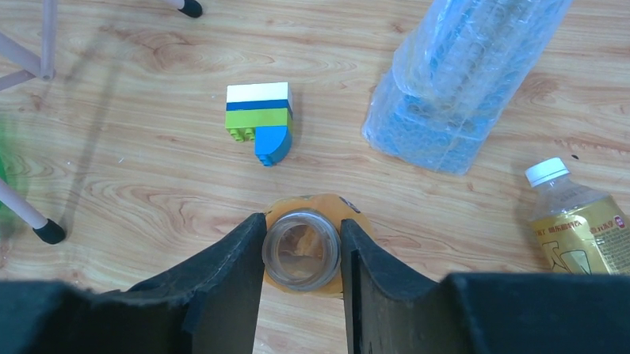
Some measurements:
Operator: Tell me how much farther the gripper must advance to line up with the bottle at pixel <591, 242>. Measure in centimeters.
Robot: Around 4.8 centimetres
Operator: fingertips to the white cap at pixel <549, 169> under 60 centimetres?
Robot: Yep
Operator: Where does the bottle at pixel <591, 242> sit laterally compared with the fingertips, in centimeters?
Robot: 21.6 centimetres right
